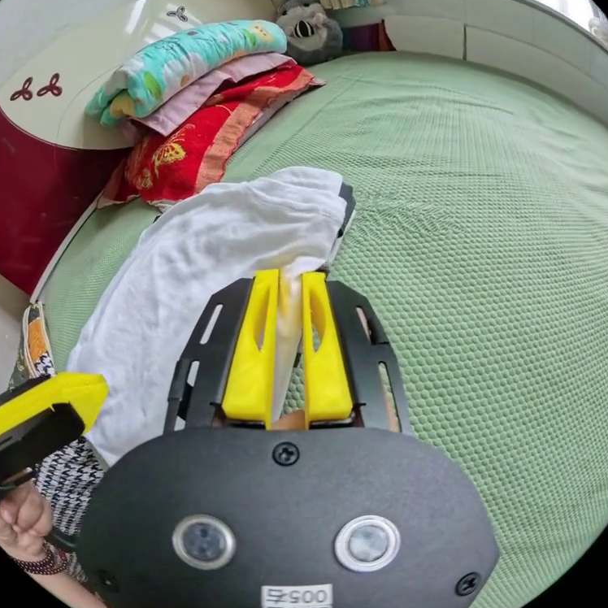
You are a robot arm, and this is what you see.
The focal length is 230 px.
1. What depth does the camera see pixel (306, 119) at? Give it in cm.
40.8 centimetres
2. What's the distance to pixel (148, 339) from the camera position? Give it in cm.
20.3 centimetres
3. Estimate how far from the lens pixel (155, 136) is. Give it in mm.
363 millimetres
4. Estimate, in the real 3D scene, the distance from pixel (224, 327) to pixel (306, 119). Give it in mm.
532 millimetres
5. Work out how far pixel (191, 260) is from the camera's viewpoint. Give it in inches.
8.5 inches
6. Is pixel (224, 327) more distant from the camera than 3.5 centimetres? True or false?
true
